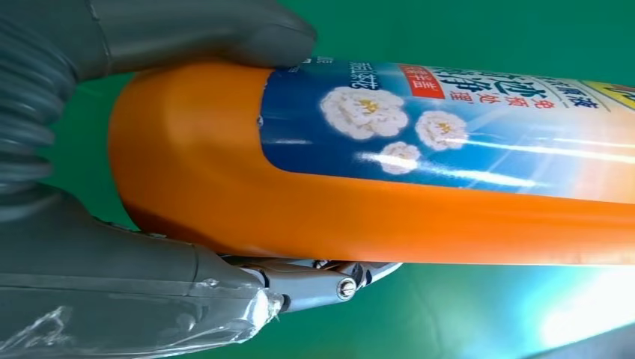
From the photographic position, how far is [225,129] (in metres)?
0.087

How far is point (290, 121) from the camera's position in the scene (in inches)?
3.50

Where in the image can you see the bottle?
(419,180)

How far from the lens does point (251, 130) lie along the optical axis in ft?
0.288

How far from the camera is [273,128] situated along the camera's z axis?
88 millimetres

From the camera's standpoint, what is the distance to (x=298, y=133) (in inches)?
3.49

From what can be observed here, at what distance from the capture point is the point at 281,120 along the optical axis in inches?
3.50
